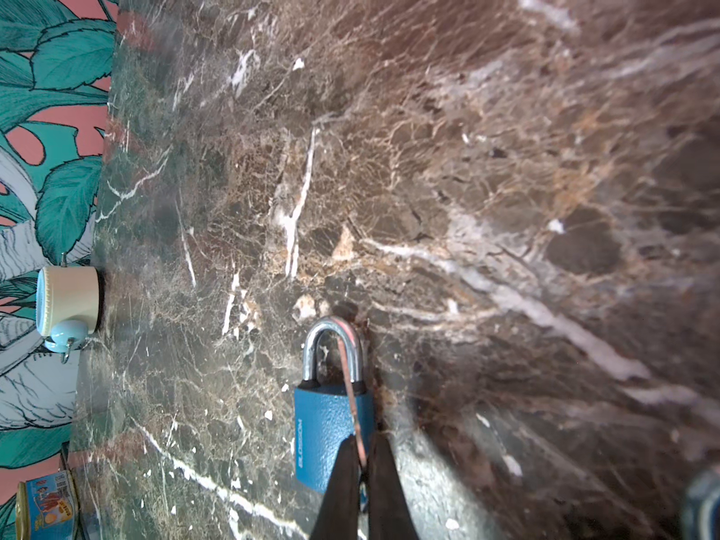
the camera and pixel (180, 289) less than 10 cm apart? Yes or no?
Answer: no
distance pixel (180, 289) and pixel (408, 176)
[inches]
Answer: 8.3 in
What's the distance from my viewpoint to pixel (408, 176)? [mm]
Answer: 116 mm
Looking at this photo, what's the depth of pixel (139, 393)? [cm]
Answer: 28.4 cm
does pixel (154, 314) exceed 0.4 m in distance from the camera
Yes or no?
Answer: no
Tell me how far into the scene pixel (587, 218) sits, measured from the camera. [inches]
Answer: 3.2 in
